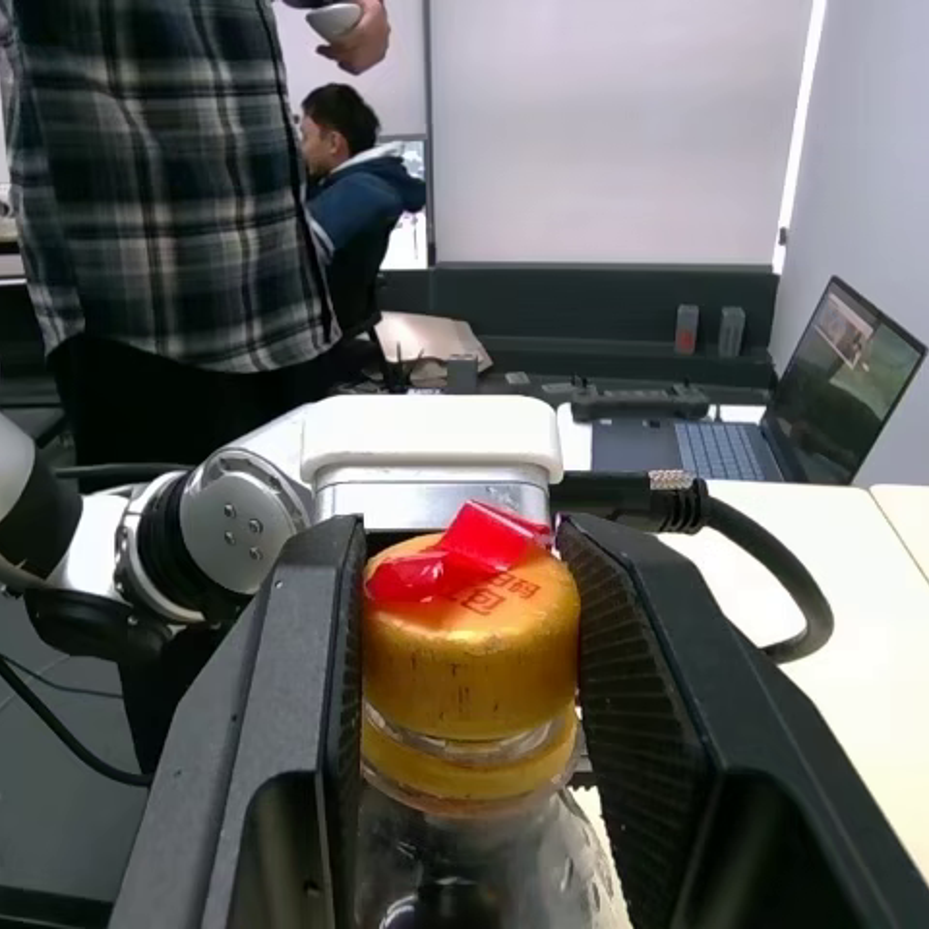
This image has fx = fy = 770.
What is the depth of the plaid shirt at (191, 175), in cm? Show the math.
Real size ≈ 28.9 cm
Edge pixels: (14, 201), (301, 160)
Size in the image = sqrt((301 - 14)^2 + (201 - 160)^2) = 290 px
Distance from the camera = focal length * real size / size in the image = 770 * 28.9 / 290 = 76.7 cm
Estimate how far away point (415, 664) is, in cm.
8.5
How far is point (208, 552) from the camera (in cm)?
28.8
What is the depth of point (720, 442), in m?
0.996
